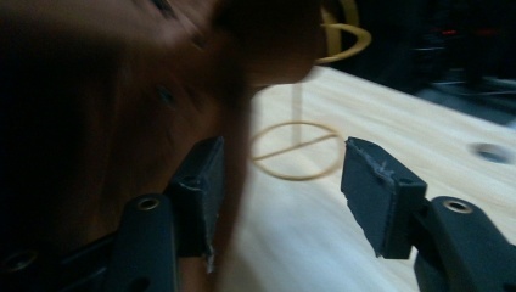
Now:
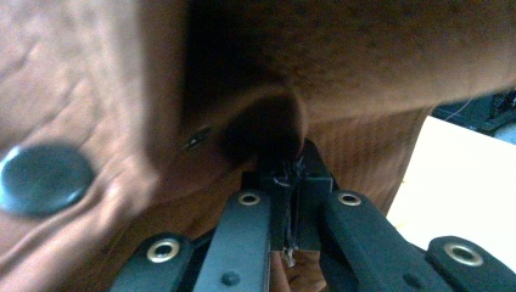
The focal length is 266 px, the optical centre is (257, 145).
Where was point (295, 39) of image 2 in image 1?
moved
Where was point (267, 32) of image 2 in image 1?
moved
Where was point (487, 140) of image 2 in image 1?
[401, 96]
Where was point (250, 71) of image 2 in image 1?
moved
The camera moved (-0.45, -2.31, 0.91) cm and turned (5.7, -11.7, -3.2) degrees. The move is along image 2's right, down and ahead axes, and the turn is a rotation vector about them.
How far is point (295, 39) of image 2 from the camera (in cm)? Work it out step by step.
Same point in image 1: it moved, so can't triangulate
Estimated depth ~ 10.2 cm
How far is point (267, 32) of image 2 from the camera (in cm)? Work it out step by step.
Same point in image 1: it moved, so can't triangulate
Estimated depth ~ 10.1 cm
